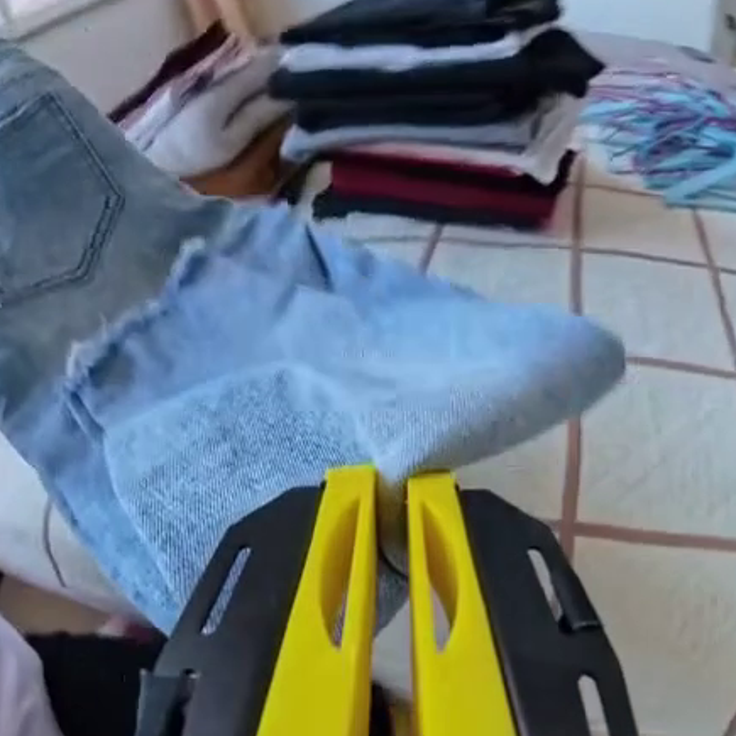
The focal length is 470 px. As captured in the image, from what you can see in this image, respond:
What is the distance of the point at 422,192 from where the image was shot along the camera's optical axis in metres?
0.639

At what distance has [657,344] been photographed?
1.473ft

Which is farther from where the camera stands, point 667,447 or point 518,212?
point 518,212

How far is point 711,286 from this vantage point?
0.501m

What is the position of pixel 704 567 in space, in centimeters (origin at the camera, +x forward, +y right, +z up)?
(28.7, 26.5, -13.5)

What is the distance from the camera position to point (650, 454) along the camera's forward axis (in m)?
0.365

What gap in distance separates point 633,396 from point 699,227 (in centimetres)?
37.4

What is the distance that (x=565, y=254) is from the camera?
1.879 feet

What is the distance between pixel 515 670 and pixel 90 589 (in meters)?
0.518

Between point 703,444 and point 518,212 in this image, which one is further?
point 518,212

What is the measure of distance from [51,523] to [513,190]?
667 mm

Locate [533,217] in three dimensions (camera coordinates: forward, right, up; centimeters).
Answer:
(59.3, 20.3, 20.2)

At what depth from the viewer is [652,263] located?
1.783ft

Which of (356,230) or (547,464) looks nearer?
(547,464)

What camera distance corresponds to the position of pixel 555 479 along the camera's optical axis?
365mm

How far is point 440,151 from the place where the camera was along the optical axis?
0.567m

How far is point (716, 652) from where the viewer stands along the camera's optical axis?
24.4cm

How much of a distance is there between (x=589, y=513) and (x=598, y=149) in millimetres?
701

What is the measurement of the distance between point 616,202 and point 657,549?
0.538m

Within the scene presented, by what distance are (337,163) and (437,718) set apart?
0.698 metres

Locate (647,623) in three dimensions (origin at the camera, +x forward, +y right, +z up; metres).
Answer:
(0.272, 0.208, -0.172)
